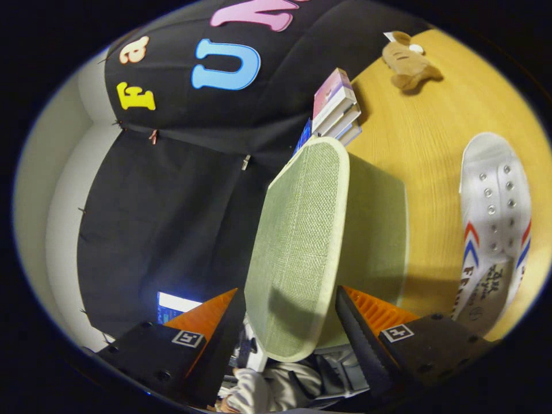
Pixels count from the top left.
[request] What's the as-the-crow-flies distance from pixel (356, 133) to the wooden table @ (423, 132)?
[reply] 203 millimetres
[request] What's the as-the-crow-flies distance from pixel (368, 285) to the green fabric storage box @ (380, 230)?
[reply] 78 millimetres
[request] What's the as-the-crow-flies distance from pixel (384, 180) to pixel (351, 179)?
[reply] 68 millimetres
